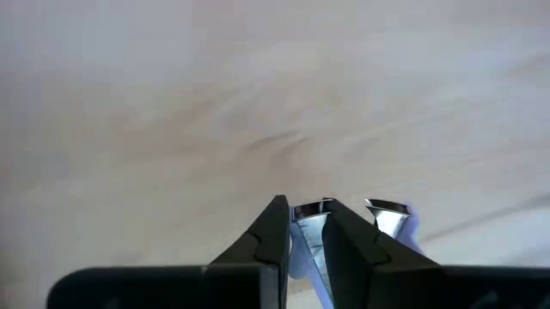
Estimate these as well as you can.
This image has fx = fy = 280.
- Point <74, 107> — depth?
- Approx. 127 millimeters
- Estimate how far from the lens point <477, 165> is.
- Approx. 191 millimeters
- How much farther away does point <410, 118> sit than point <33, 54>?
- Approx. 51 millimeters
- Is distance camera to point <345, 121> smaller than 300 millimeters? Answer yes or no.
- Yes
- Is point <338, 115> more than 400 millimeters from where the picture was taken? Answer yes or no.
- No
